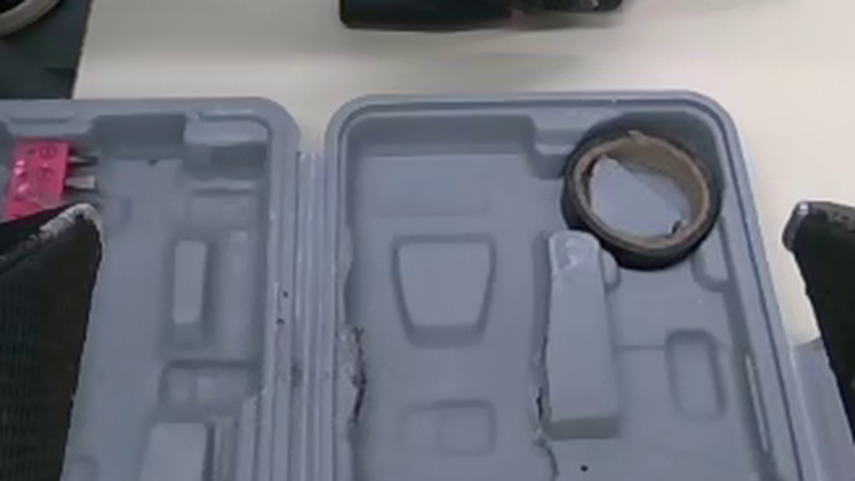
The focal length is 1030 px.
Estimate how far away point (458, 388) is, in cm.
27.3
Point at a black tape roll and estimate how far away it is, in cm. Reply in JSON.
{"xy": [618, 137], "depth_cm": 30.3}
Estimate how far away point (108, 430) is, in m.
0.270
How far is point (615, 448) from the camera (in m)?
0.261
